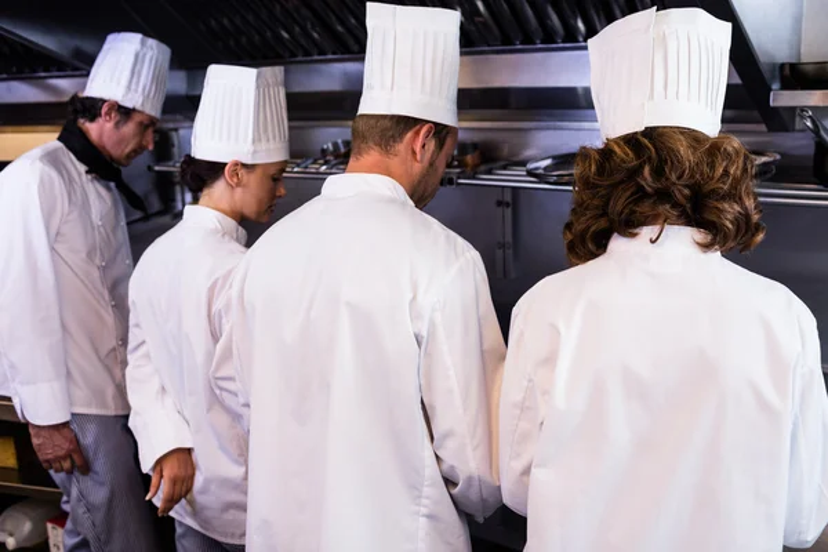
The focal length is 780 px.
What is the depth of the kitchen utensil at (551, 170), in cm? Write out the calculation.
Endpoints: (525, 168), (574, 168)
Real size ≈ 10.7 cm
Size in pixels = 574 - 525 = 49 px
Distance = focal length · real size / size in pixels = 780 · 10.7 / 49 = 170.3 cm
